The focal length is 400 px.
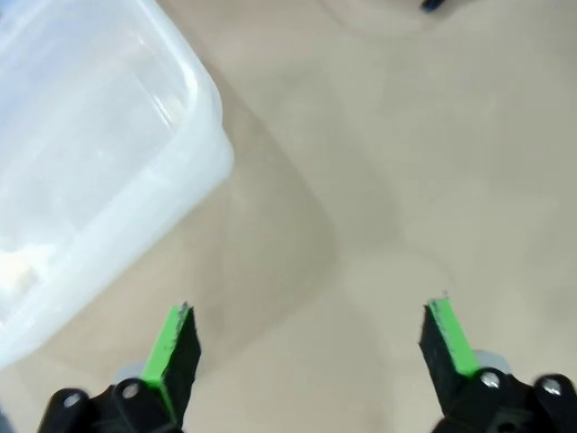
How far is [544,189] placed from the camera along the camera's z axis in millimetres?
263

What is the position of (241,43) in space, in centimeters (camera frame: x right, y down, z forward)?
(-4.1, -14.5, 31.7)

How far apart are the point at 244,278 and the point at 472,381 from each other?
0.221 m

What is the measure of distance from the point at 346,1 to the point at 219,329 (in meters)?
0.286

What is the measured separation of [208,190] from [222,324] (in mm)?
102

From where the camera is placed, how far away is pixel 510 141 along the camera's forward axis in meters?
0.271

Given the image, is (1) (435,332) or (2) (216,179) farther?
(2) (216,179)

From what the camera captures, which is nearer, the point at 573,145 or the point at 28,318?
the point at 28,318

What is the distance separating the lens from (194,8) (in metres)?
0.331

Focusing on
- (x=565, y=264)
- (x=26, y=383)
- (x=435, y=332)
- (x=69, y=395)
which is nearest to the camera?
(x=69, y=395)

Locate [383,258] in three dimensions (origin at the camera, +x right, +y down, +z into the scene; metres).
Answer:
(0.068, 0.029, 0.281)

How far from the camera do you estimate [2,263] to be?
1.091 feet

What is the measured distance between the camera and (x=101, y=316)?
31.7cm

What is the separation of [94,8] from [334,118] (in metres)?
0.217

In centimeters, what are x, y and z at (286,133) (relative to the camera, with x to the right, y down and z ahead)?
(-0.2, -6.3, 30.2)

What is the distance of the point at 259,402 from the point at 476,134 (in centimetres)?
26.4

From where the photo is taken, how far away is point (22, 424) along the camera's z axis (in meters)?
0.327

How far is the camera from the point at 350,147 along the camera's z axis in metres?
0.293

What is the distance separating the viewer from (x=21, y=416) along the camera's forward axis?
12.90 inches

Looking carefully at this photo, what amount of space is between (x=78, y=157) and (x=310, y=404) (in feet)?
0.937

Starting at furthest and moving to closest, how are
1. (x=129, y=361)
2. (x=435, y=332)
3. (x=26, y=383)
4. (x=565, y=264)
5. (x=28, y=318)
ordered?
(x=26, y=383), (x=129, y=361), (x=565, y=264), (x=28, y=318), (x=435, y=332)

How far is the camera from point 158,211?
9.47 inches
